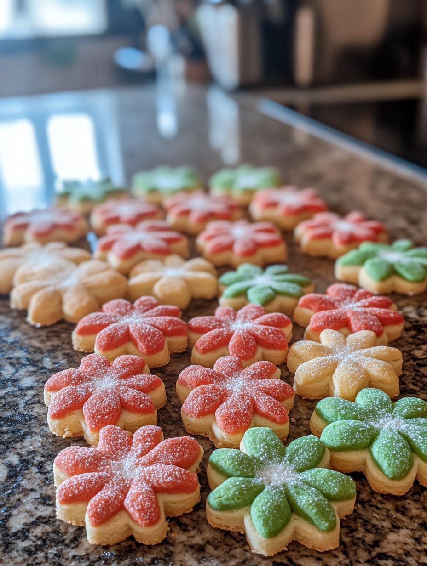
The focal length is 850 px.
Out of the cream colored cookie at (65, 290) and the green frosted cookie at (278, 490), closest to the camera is the green frosted cookie.
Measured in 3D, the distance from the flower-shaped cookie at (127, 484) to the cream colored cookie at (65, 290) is 17.4 cm.
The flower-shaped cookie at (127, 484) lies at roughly 35.7 cm from the camera.
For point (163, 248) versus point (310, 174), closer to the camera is point (163, 248).
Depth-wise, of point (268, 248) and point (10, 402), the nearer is point (10, 402).
